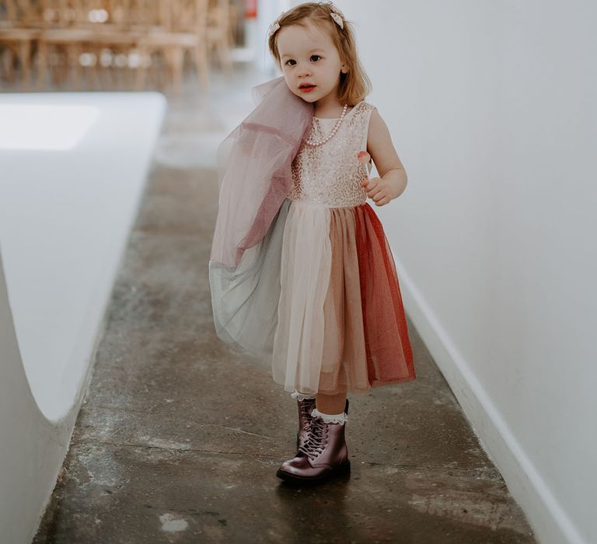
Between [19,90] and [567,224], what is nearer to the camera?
[567,224]

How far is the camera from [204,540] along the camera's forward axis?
1621 millimetres

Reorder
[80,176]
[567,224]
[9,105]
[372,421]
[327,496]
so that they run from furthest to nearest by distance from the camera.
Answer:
[9,105] → [80,176] → [372,421] → [327,496] → [567,224]

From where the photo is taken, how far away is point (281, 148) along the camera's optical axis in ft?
5.45

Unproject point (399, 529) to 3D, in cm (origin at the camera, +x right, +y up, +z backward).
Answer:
(21, -53, -168)

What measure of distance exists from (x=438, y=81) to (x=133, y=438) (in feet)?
4.49

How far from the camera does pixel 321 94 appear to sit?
166cm

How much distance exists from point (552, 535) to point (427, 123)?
1.42 meters

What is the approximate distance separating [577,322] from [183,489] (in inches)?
35.9

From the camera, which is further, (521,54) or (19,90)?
(19,90)

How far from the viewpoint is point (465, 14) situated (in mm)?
2178

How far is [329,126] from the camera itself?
5.55 feet

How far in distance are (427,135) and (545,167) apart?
1.02 meters

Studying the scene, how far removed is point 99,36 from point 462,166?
781 centimetres

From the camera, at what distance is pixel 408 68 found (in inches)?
113

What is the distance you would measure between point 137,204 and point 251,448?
266 cm

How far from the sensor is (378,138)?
5.57 ft

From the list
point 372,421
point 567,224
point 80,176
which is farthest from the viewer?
point 80,176

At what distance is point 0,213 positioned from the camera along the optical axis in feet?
11.6

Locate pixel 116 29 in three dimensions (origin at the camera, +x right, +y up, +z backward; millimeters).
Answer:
(-2100, 2798, -9336)

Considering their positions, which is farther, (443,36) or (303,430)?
(443,36)

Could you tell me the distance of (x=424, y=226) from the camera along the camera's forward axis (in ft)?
8.80

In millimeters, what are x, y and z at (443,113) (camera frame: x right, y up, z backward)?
(429, 470, -2396)
